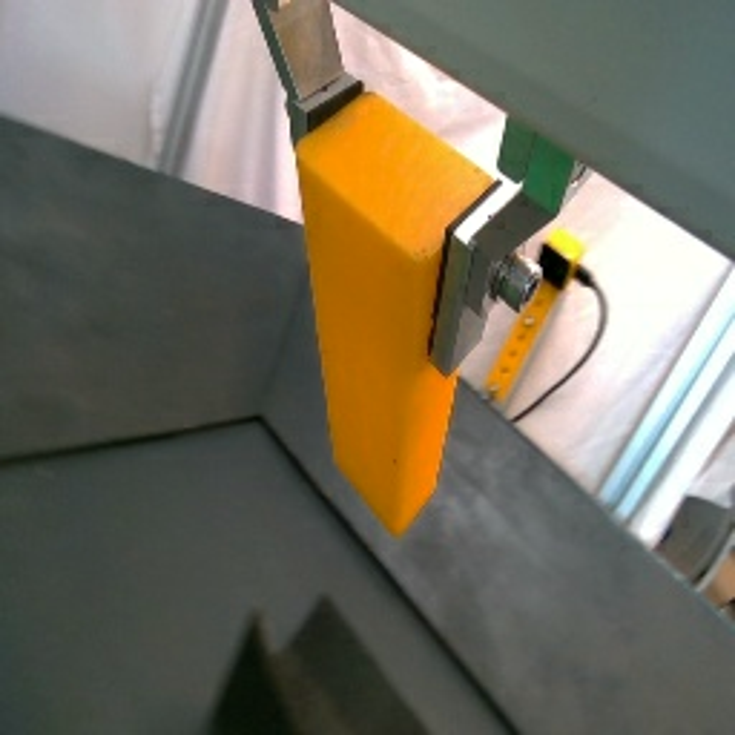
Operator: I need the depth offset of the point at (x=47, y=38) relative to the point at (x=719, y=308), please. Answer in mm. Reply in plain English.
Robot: By about 290 mm.
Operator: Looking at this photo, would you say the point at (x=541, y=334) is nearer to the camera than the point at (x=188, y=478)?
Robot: No
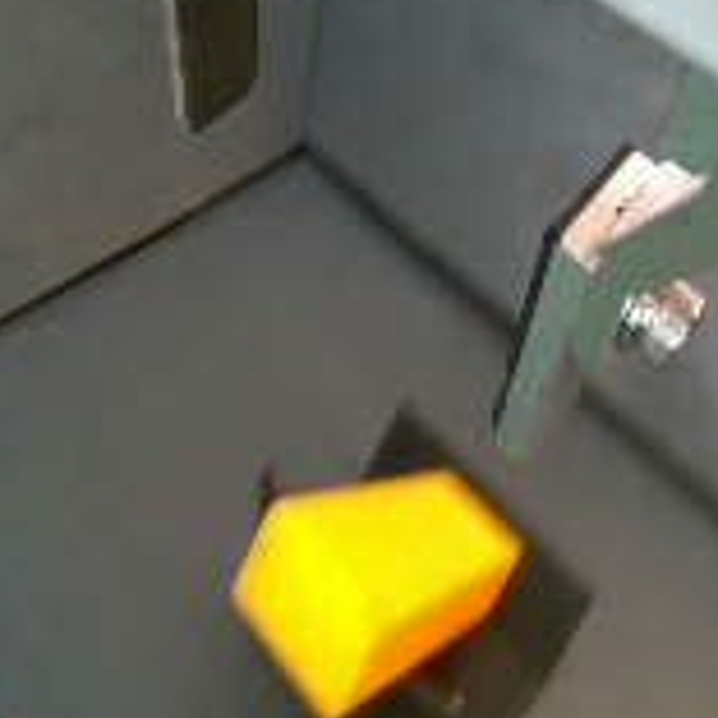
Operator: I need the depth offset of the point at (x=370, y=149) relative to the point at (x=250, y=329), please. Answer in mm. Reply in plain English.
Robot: By about 85 mm.
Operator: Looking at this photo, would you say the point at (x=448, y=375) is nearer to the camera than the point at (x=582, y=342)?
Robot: No
